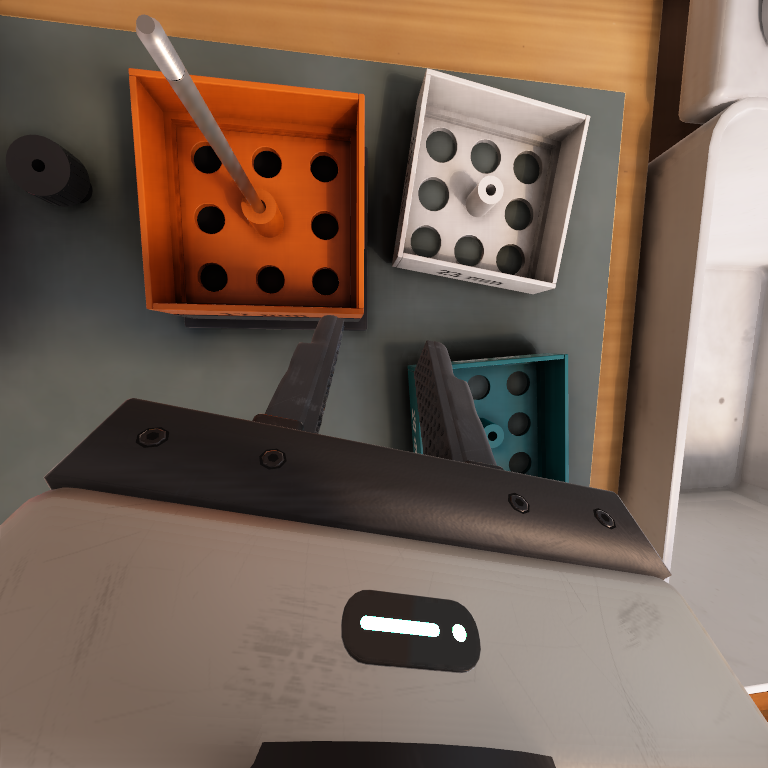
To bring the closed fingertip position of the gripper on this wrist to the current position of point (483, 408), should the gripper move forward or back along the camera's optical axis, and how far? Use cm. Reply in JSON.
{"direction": "forward", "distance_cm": 9.9}

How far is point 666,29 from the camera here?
0.939 ft

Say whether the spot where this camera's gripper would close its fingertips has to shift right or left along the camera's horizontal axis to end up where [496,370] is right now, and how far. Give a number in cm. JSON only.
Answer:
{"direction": "right", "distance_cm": 9.0}

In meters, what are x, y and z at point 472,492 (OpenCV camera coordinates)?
(0.018, 0.022, 0.065)

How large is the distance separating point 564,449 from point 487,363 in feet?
0.295

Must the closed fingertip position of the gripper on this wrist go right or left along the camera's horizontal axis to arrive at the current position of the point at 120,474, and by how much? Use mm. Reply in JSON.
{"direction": "left", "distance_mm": 39}

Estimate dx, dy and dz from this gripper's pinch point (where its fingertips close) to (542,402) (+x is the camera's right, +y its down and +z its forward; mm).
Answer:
(128, 33, 99)

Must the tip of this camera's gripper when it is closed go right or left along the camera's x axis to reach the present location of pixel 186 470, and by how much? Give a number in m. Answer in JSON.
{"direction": "left", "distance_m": 0.031}

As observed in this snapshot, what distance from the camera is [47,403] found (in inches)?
8.46

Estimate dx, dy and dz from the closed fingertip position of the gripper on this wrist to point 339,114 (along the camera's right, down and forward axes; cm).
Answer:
(-2.3, -13.0, 2.1)

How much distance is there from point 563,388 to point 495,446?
6.4 centimetres

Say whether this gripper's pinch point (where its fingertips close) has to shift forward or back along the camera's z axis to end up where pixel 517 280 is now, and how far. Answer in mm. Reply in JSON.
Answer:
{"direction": "forward", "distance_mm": 62}

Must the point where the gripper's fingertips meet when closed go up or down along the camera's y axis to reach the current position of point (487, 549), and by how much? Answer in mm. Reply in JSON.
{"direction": "down", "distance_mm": 47}

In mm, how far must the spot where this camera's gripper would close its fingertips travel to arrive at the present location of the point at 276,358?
110

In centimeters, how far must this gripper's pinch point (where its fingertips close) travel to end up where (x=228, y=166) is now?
9.5

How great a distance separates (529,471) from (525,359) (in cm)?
10.2

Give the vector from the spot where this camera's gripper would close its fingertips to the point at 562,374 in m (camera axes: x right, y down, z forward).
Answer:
(0.131, 0.011, 0.076)

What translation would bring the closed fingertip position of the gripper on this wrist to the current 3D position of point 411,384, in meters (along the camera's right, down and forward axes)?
(0.021, 0.018, 0.076)

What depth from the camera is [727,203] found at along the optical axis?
354 millimetres

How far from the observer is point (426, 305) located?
239mm
